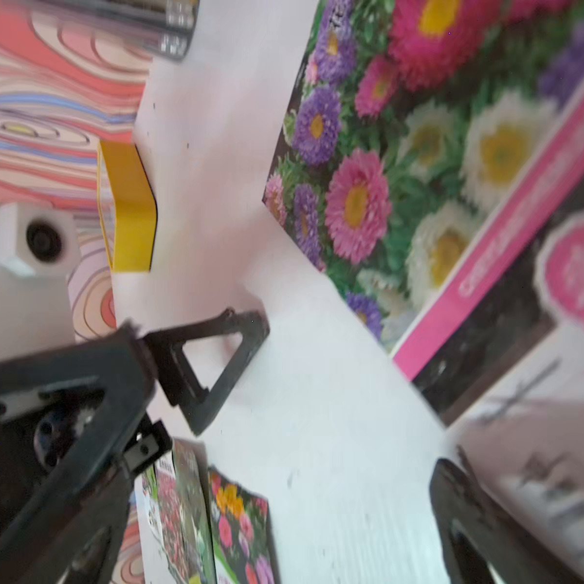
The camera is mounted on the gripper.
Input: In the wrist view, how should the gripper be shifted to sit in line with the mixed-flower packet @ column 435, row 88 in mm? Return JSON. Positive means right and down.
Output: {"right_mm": 46, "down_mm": -95}
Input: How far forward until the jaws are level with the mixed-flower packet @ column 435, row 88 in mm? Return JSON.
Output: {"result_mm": 53}
